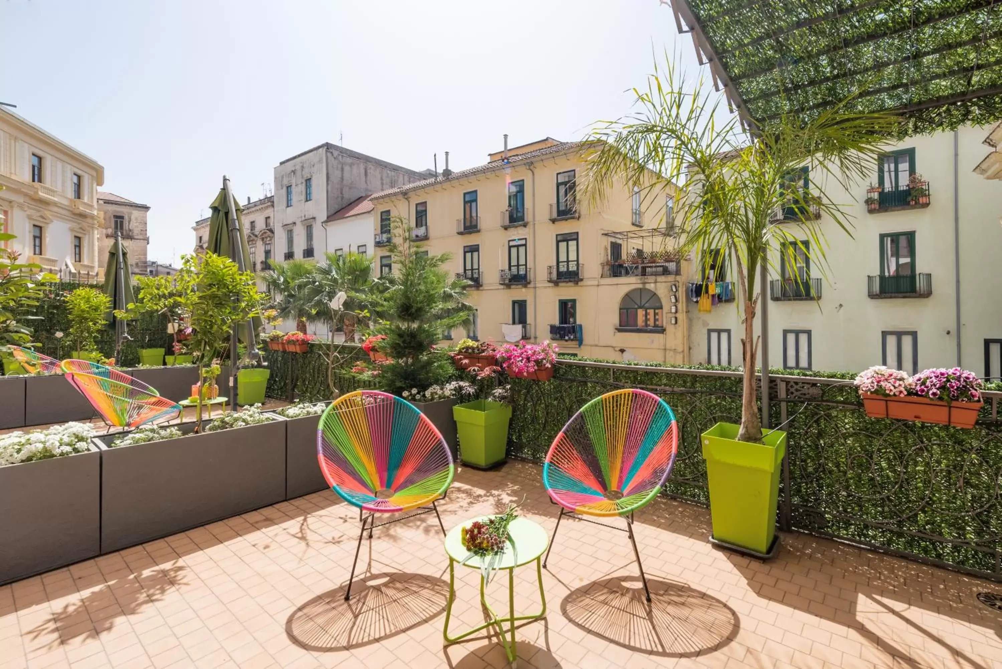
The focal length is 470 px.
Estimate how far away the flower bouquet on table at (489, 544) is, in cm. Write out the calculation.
Edges: (517, 506), (485, 582)
Physical size ≈ 37.1 cm
Size in pixels = √((517 − 485)² + (582 − 506)²) = 82 px
Distance from the camera = focal length × physical size / size in pixels = 470 × 37.1 / 82 = 212.6 cm
